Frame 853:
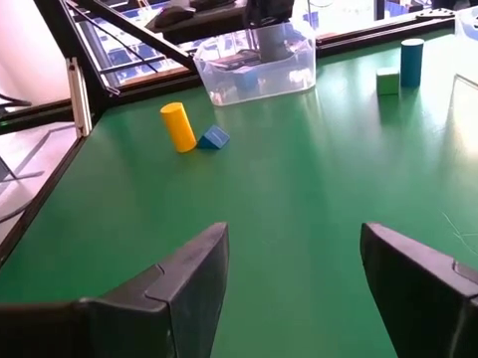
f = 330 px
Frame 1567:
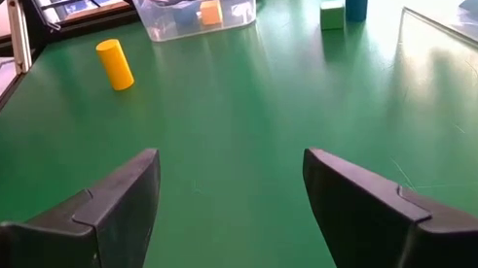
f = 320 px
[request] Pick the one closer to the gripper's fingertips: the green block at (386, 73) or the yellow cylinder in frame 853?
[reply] the yellow cylinder
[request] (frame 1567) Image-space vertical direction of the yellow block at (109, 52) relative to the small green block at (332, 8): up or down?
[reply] down
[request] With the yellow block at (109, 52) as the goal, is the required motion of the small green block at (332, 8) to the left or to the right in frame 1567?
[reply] left
